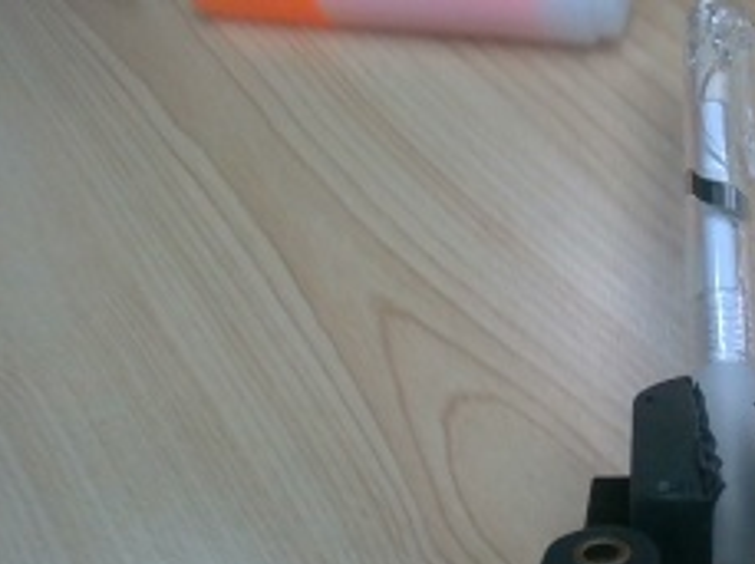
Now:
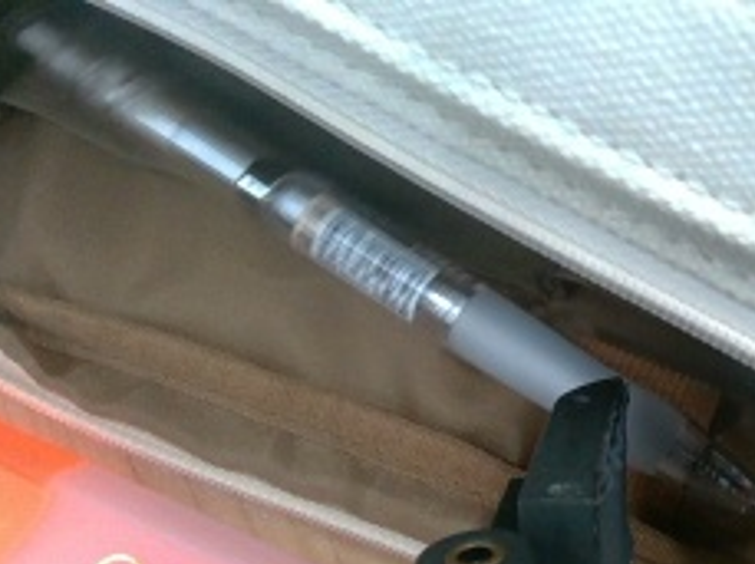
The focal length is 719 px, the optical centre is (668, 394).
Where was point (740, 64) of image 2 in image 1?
out of view
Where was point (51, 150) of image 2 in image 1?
out of view
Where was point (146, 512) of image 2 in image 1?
out of view
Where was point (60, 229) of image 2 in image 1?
out of view
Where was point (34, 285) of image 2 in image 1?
out of view
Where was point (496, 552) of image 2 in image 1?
on the gripper
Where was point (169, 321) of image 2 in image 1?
out of view
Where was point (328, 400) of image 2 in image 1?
out of view
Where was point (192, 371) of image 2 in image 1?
out of view
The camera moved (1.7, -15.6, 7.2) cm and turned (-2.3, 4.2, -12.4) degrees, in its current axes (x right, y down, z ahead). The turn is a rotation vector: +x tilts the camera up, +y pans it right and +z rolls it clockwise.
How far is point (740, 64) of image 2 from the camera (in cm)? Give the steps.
Same point in image 1: out of view, so can't triangulate
Depth ≈ 5.3 cm
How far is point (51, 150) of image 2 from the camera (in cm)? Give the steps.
Same point in image 1: out of view, so can't triangulate
Depth ≈ 12.8 cm
